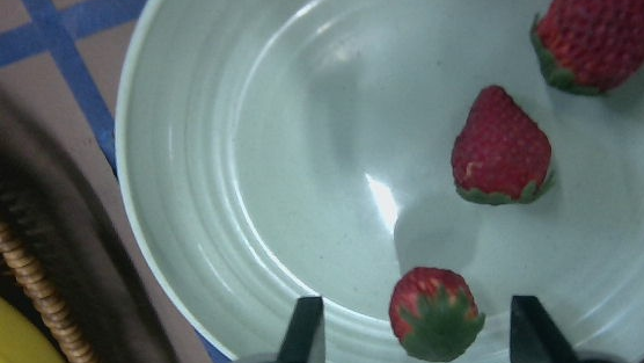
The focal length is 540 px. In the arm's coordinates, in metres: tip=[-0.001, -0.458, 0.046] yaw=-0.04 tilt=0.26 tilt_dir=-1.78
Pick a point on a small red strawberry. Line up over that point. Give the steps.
Small red strawberry: pixel (604, 26)
Going straight down, the gripper lands at: (418, 281)
Gap right in the image ~ 0.047 m
Gap up in the image ~ 0.080 m
Image right, in the arm's axes = (cos(yaw), sin(yaw)) = (cos(-0.04), sin(-0.04)) = (0.999, -0.040)
Image up, in the arm's axes = (-sin(yaw), cos(yaw)) = (0.040, 0.999)
Move = gap right * image right + gap up * image up = 0.047 * (0.999, -0.040) + 0.080 * (0.040, 0.999) = (0.050, 0.078) m
Goal = tip + move = (-0.001, -0.458) + (0.050, 0.078) = (0.049, -0.380) m
Distance to move = sqrt(0.050**2 + 0.078**2) = 0.093 m
Lined up already (within 0.02 m)? 0.093 >= 0.02, so no
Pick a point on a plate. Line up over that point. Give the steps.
Plate: pixel (313, 57)
Going straight down, the gripper lands at: (418, 281)
Gap right in the image ~ -0.033 m
Gap up in the image ~ 0.068 m
Image right, in the arm's axes = (cos(yaw), sin(yaw)) = (cos(-0.04), sin(-0.04)) = (0.999, -0.040)
Image up, in the arm's axes = (-sin(yaw), cos(yaw)) = (0.040, 0.999)
Move = gap right * image right + gap up * image up = -0.033 * (0.999, -0.040) + 0.068 * (0.040, 0.999) = (-0.030, 0.069) m
Goal = tip + move = (-0.001, -0.458) + (-0.030, 0.069) = (-0.031, -0.389) m
Distance to move = sqrt((-0.030)**2 + 0.069**2) = 0.075 m
Lined up already (within 0.02 m)? 0.075 >= 0.02, so no
